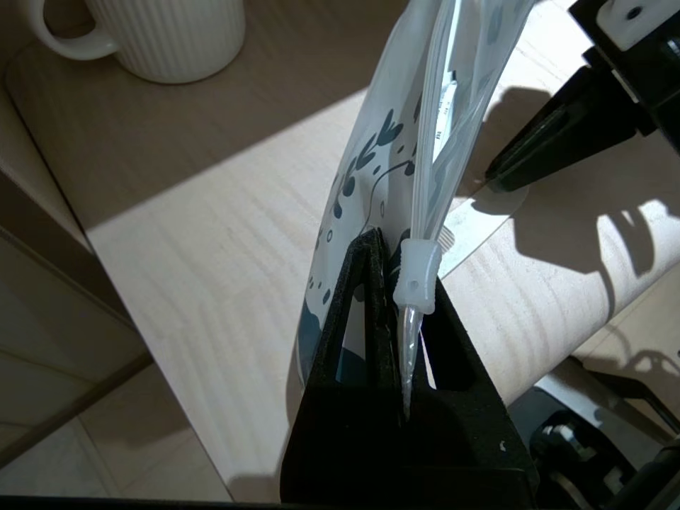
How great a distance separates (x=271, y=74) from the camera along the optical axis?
31.0 centimetres

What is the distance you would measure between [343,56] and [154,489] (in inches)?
35.44

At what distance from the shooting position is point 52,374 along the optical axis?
756 mm

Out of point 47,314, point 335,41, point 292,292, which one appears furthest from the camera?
point 47,314

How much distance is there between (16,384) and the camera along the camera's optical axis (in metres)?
0.708

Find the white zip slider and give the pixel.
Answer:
[415, 273]

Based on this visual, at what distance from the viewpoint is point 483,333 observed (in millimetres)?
251

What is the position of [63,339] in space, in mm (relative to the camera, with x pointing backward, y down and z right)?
(-697, 128, -418)

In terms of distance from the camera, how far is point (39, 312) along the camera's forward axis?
612mm

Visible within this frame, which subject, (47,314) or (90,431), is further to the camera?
(90,431)

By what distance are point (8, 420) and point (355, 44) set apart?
2.763ft

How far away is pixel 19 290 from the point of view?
0.554 meters

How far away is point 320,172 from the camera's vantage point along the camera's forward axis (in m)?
0.281

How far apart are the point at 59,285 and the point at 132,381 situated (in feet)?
1.416

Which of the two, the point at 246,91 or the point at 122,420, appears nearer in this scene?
the point at 246,91

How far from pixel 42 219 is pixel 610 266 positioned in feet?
0.997

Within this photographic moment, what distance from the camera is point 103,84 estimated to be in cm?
29.8

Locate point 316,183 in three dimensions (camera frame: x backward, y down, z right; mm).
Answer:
(-278, -43, -14)
